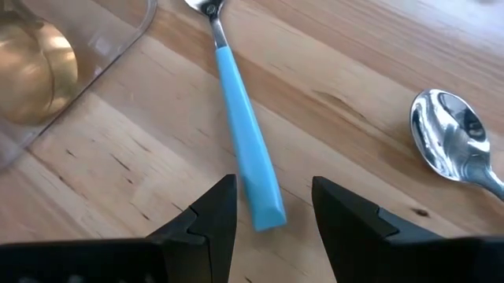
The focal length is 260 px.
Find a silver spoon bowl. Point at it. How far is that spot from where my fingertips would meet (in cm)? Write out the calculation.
Where the fingertips would meet: at (281, 184), depth ≈ 10.9 cm
Silver spoon bowl: at (447, 145), depth ≈ 10.7 cm
Forward = object depth − fingertip depth = 10.7 − 10.9 = -0.2 cm
Right of the fingertips ≈ 7.0 cm
Down from the fingertips ≈ -1.7 cm
Straight-line distance = √(forward² + right² + down²) = √((-0.2)² + 7.0² + (-1.7)²) = 7.2 cm
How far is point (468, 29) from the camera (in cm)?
11.8
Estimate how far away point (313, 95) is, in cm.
12.3
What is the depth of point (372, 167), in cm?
11.3
